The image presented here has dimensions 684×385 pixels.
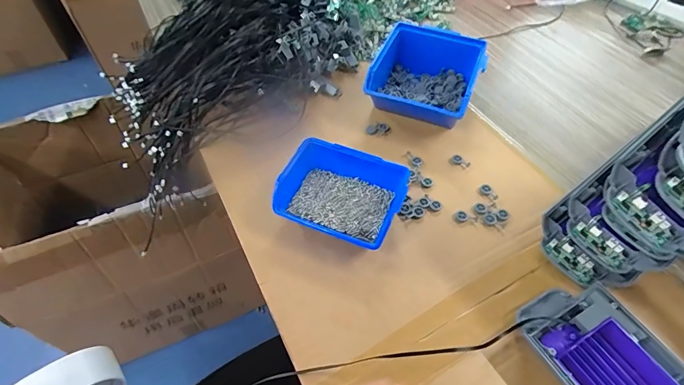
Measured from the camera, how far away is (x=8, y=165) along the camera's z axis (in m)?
0.850

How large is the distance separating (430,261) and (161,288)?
656mm

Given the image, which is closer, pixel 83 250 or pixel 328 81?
pixel 328 81

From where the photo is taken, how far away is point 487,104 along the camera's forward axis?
1.633 feet

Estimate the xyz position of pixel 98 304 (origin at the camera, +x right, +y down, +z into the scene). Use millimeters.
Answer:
(-486, 224, 751)

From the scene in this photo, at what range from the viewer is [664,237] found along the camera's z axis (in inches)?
10.55

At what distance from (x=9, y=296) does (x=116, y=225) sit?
227 mm

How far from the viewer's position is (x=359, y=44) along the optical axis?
0.542 m

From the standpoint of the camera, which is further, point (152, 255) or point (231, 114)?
point (152, 255)

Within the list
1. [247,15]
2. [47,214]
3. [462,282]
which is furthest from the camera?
[47,214]

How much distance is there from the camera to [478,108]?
1.610ft

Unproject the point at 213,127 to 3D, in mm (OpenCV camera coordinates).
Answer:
(-148, -75, 433)

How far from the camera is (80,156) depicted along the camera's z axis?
87.9 centimetres

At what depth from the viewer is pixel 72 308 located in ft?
2.387

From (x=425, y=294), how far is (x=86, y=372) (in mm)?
355

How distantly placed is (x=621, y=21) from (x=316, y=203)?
2.193 ft

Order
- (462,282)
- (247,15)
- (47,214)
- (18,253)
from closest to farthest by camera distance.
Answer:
(462,282) → (247,15) → (18,253) → (47,214)

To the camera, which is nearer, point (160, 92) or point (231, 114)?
point (231, 114)

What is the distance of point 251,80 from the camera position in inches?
17.65

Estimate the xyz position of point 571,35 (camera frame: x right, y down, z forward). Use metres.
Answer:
(0.391, -0.267, 0.639)

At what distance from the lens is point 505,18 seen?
660 millimetres

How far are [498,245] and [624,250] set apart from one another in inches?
3.82
